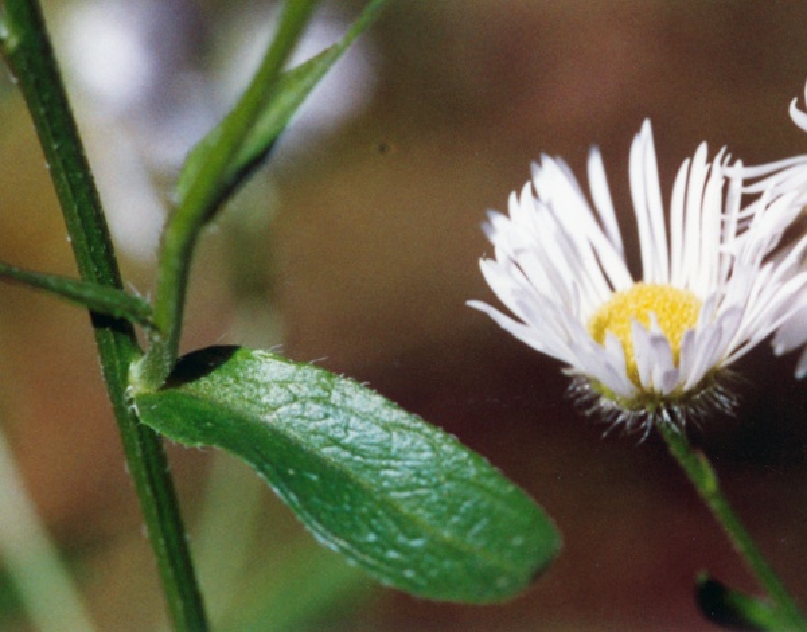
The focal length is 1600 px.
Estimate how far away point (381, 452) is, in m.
0.09
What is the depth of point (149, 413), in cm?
9.5
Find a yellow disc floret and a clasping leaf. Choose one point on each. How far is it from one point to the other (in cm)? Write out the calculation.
Yellow disc floret: at (639, 309), depth: about 11.4 cm
Clasping leaf: at (359, 472), depth: about 8.9 cm
Difference across the image: about 2.1 cm
Depth difference = 11.4 - 8.9 = 2.5 cm
Straight-line distance = sqrt(difference across the image^2 + depth difference^2) = sqrt(2.1^2 + 2.5^2) = 3.3 cm
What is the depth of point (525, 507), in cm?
8.4
